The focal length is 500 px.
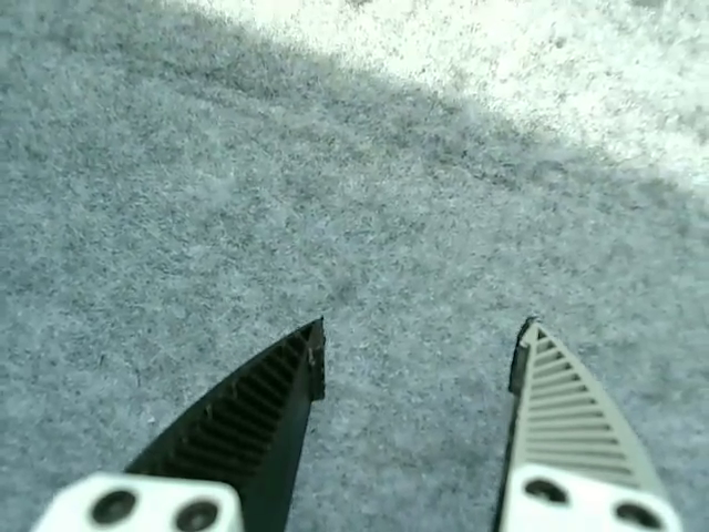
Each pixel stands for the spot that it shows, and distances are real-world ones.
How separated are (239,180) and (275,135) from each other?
1.7 centimetres

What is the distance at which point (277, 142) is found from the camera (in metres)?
0.15

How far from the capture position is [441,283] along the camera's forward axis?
15.3 cm

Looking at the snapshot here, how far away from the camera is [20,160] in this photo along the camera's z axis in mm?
157

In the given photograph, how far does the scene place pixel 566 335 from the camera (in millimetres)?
153

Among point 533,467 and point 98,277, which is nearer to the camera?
point 533,467

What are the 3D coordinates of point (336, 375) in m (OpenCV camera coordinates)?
(-0.006, 0.034, 0.155)

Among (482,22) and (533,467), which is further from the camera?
(482,22)

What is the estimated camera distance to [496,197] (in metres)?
0.15

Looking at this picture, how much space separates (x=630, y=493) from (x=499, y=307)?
8.3cm

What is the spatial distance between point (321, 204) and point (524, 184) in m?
0.06

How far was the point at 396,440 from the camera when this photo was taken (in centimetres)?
15.5

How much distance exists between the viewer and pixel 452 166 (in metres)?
0.15

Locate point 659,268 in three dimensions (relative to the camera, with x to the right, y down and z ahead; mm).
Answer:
(92, 1, 152)

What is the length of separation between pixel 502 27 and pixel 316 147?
2.63 inches

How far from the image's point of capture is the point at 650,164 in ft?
0.50

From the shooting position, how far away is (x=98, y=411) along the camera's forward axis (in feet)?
0.52

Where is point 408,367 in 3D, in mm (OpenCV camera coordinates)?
(17, 31, 154)

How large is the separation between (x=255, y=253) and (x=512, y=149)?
8.5cm

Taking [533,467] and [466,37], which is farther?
[466,37]

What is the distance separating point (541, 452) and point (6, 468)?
165 mm
